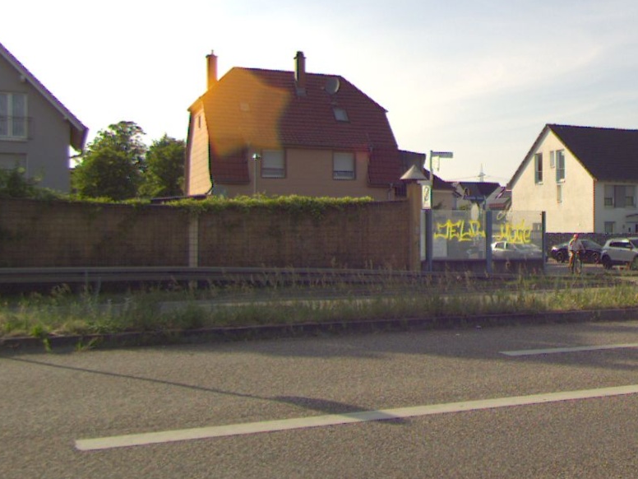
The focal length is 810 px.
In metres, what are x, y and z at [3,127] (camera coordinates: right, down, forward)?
(-14.05, -4.97, 40.31)

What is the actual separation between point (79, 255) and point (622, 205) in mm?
47801

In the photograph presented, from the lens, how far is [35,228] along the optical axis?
20444 mm

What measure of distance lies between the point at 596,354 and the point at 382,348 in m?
2.23

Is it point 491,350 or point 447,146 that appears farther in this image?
point 447,146

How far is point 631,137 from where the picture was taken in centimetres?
6369

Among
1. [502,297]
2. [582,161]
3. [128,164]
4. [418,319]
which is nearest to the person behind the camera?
[418,319]

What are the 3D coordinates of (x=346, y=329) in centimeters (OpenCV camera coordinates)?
(36, 102, 977)

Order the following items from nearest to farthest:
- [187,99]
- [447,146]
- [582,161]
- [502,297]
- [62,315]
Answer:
[62,315]
[502,297]
[447,146]
[187,99]
[582,161]

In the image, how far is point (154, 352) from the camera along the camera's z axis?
830 centimetres

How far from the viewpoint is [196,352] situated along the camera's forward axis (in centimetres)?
832

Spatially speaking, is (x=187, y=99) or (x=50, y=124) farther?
(x=187, y=99)

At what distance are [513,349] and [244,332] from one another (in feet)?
10.2

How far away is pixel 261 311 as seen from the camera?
33.2 feet

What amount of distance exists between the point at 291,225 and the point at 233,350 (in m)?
13.8

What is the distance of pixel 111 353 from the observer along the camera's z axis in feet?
27.2

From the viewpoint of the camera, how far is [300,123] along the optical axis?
44.7 m

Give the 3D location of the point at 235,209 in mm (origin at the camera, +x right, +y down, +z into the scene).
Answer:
(-2046, -751, 21699)

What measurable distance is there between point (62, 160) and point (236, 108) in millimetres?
8935

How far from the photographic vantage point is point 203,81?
45356 mm

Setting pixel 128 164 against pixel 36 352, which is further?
pixel 128 164

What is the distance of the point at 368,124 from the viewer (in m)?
46.3

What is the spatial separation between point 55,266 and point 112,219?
7.48ft
